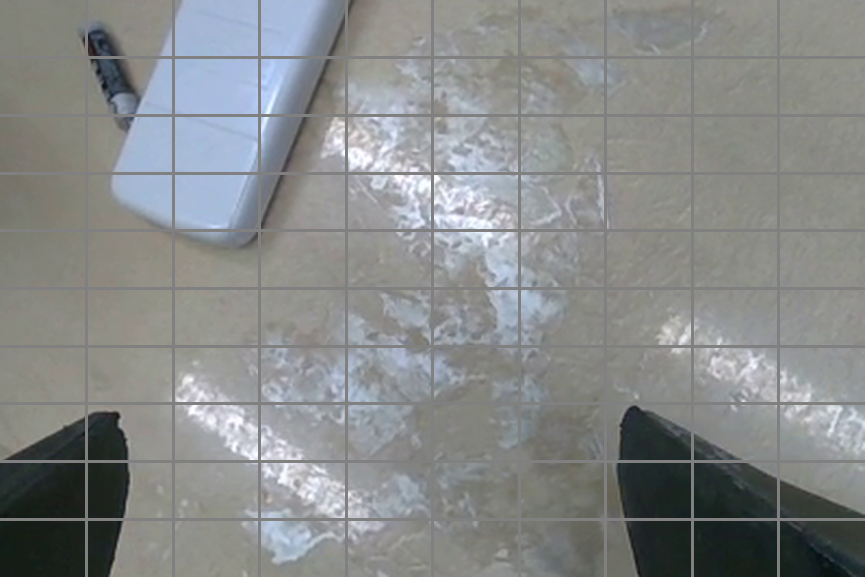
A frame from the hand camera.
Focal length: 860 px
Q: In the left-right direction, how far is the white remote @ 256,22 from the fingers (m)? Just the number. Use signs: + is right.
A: -0.037
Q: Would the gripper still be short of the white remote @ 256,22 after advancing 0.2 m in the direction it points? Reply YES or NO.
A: NO
